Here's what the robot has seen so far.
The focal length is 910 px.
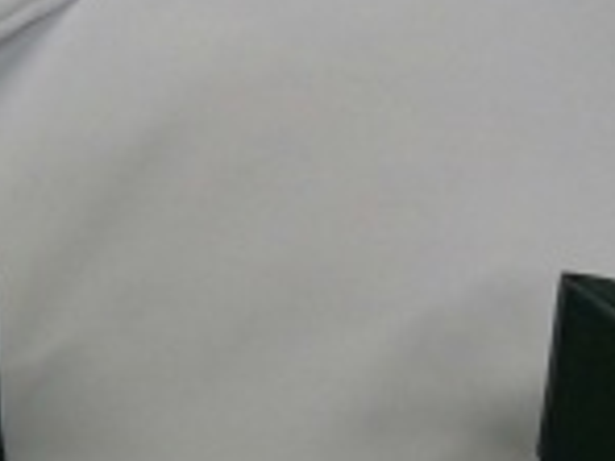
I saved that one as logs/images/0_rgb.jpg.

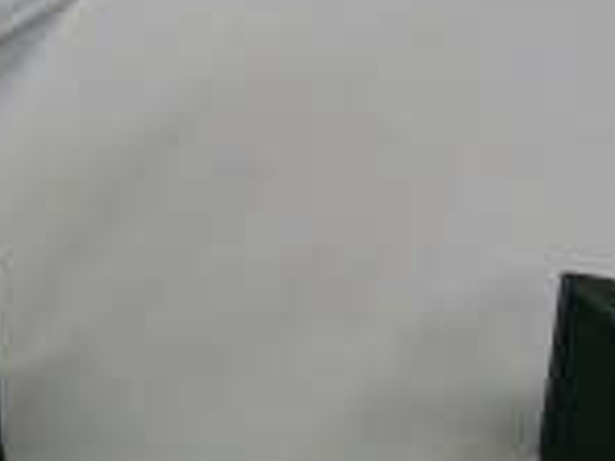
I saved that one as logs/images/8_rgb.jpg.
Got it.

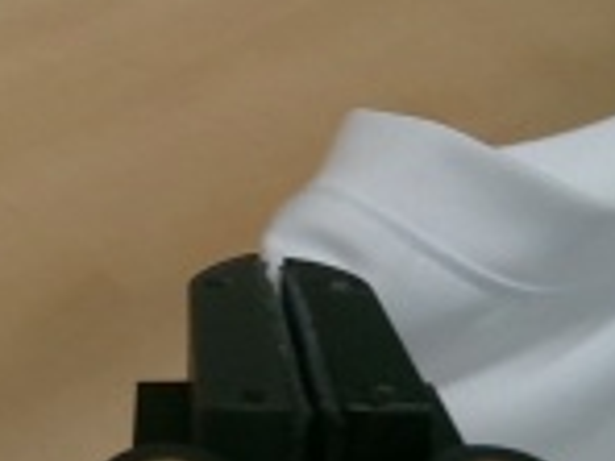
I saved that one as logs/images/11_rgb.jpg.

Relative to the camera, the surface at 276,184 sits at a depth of 250 mm.
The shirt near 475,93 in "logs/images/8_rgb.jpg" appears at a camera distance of 132 mm.
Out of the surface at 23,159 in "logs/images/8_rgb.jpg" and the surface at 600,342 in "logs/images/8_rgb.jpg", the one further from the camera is the surface at 23,159 in "logs/images/8_rgb.jpg".
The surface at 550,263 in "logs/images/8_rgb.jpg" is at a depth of 111 mm.
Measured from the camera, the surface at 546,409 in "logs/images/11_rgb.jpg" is 191 mm away.
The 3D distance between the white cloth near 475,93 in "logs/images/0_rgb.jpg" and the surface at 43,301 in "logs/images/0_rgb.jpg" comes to 68 mm.
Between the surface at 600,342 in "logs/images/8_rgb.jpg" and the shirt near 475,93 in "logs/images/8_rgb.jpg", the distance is 54 mm.
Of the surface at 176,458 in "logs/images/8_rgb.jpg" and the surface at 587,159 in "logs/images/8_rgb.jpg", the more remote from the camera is the surface at 587,159 in "logs/images/8_rgb.jpg".
